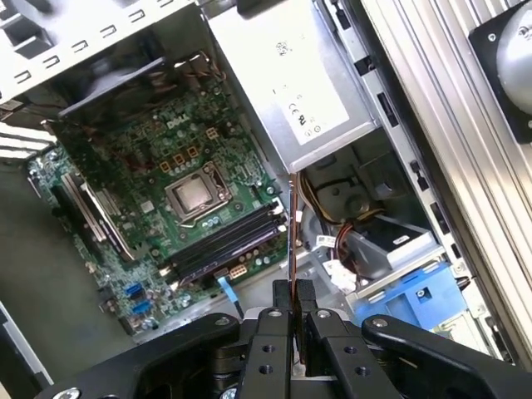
**Question:** Does the processor socket stretch wider than 1 inch?
A: No B: Yes
**Answer:** B

